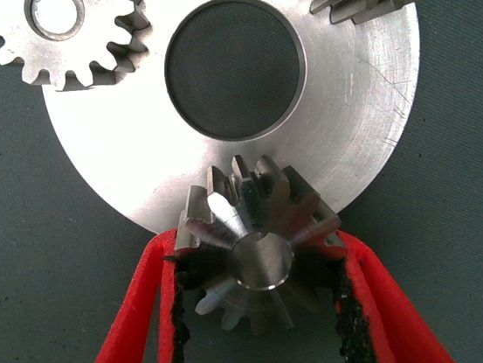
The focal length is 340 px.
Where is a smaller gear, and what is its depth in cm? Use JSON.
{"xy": [259, 243], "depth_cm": 8.2}
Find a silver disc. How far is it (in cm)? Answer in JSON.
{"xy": [123, 134], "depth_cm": 12.8}
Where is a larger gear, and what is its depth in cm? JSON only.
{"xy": [63, 3], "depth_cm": 9.3}
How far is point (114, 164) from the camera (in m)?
0.130
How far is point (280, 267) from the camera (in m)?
0.081
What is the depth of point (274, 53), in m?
0.131
